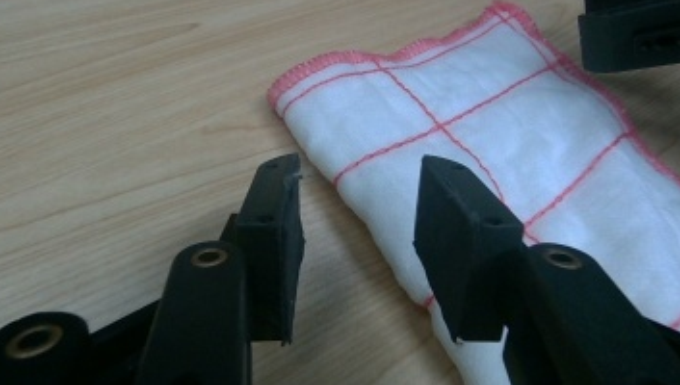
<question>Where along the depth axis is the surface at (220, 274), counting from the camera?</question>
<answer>approx. 67 millimetres</answer>
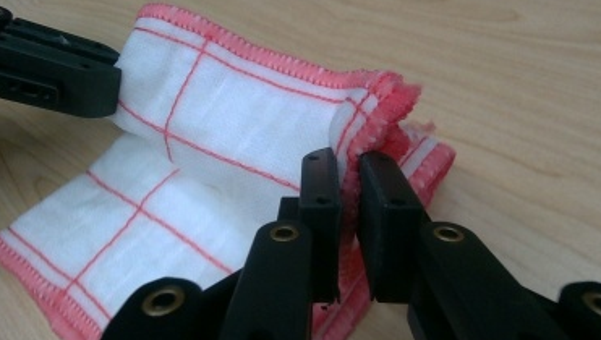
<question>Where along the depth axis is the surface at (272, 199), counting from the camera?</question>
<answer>approx. 105 millimetres</answer>
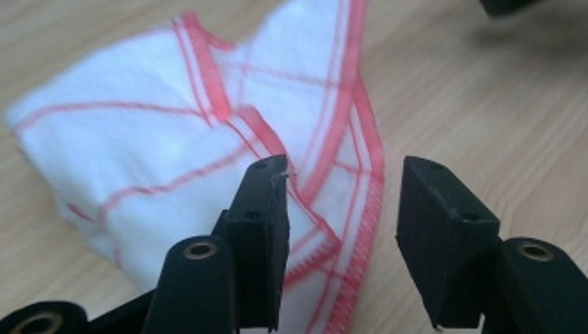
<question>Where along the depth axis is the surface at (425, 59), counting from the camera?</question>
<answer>approx. 216 millimetres</answer>
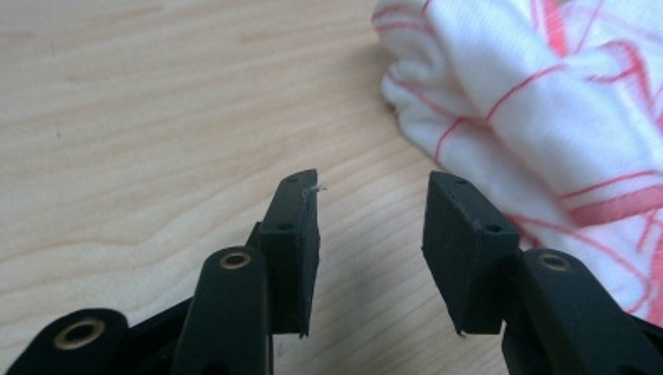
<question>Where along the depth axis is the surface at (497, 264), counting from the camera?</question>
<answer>approx. 73 millimetres</answer>
